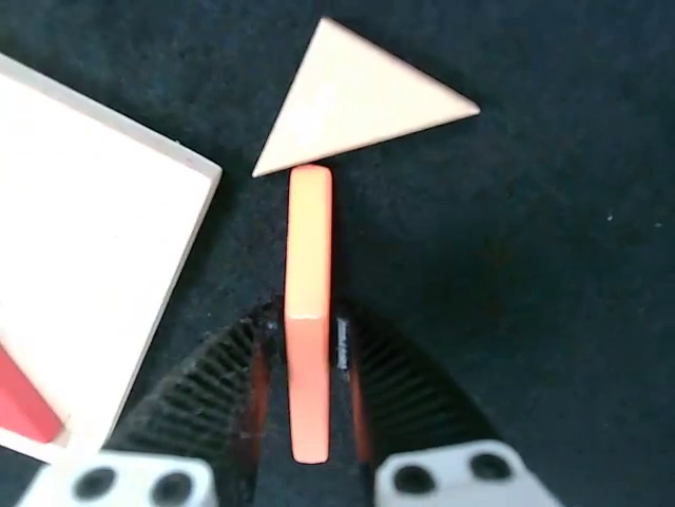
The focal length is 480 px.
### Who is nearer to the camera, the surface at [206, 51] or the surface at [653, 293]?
the surface at [206, 51]

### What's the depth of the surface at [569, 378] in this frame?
14.3 centimeters

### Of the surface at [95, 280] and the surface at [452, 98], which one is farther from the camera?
the surface at [95, 280]

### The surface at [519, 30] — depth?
9.9 centimeters

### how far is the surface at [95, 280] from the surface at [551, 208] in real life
11.9 centimeters

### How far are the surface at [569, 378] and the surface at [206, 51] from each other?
13.3 centimeters

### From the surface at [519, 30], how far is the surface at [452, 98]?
2.0 centimeters

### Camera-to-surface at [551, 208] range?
11.8 centimeters

